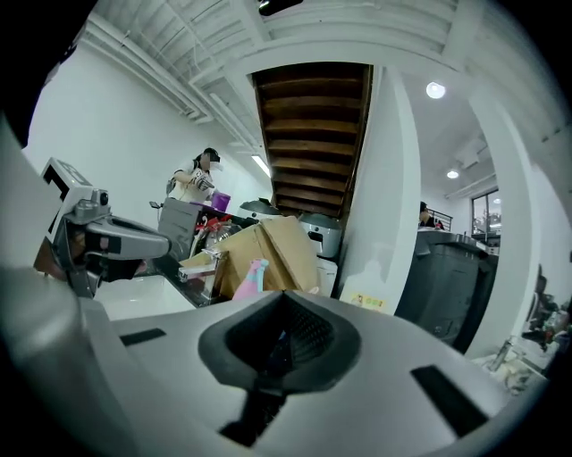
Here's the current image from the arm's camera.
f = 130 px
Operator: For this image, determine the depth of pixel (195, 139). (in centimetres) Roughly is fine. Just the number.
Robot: 192
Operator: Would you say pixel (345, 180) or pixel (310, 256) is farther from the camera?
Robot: pixel (345, 180)
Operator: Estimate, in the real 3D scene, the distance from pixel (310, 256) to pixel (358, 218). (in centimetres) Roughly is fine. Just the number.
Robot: 106
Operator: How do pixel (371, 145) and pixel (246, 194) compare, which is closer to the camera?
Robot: pixel (371, 145)
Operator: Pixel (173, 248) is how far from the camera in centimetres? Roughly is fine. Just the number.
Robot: 72
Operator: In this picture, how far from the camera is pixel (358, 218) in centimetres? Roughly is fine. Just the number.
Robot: 136
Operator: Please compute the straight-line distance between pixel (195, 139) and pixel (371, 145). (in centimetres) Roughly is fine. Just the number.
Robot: 278
